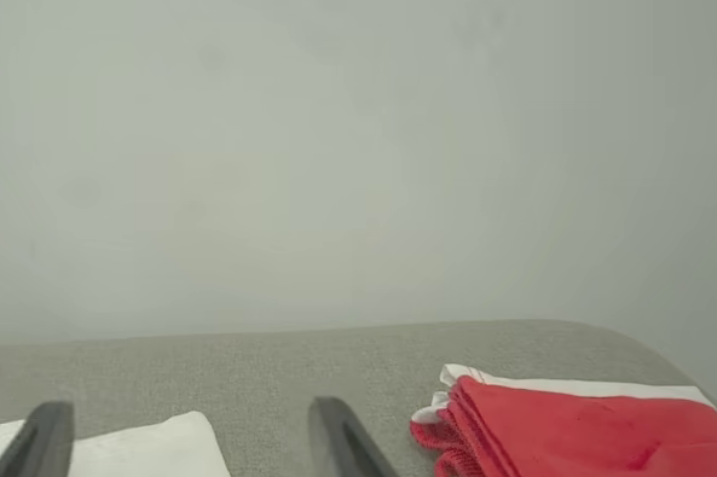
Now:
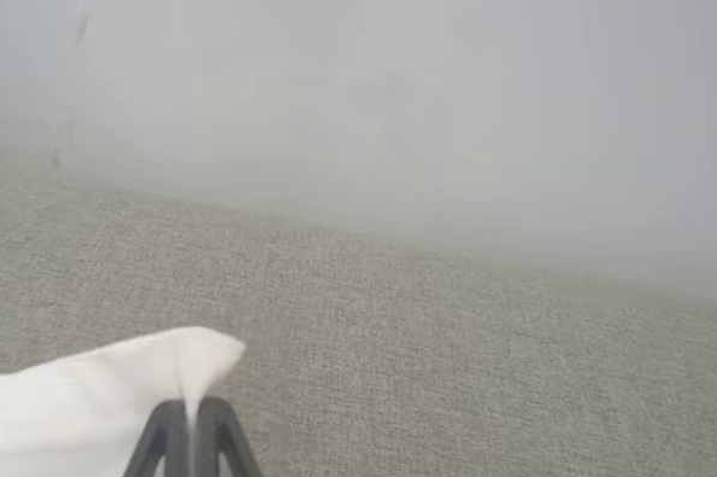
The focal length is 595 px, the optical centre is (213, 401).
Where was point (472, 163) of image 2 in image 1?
[311, 293]
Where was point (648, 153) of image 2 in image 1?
[404, 263]
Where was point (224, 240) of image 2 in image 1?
[176, 343]
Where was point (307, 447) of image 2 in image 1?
[238, 403]
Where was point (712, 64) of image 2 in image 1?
[412, 211]
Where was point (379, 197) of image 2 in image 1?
[265, 325]
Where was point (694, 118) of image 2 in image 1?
[418, 239]
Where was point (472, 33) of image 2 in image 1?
[283, 226]
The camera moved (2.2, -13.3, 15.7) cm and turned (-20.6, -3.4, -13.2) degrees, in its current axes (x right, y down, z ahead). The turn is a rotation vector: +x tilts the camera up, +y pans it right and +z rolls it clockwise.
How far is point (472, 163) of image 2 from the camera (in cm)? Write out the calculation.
Match in image 1: (311, 293)
Lens distortion: small
With the camera's turn undone = (311, 293) rotated by (20.6, 3.4, 13.2) degrees = (417, 80)
Disparity in y = 80 - 163 = -83 px
Pixels from centre = 80 - 401 = -321 px
Depth = (focal length * move down - pixels from centre * move ahead) / disparity = (595 * (-13.3) - (-321) * 15.7) / (-83) = (-7913.5 - (-5039.7)) / (-83) = -2873.8 / (-83) = 34.6 cm
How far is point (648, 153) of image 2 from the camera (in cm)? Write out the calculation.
Match in image 1: (404, 263)
Lens distortion: too large to triangulate
Estimated depth: about 31.6 cm
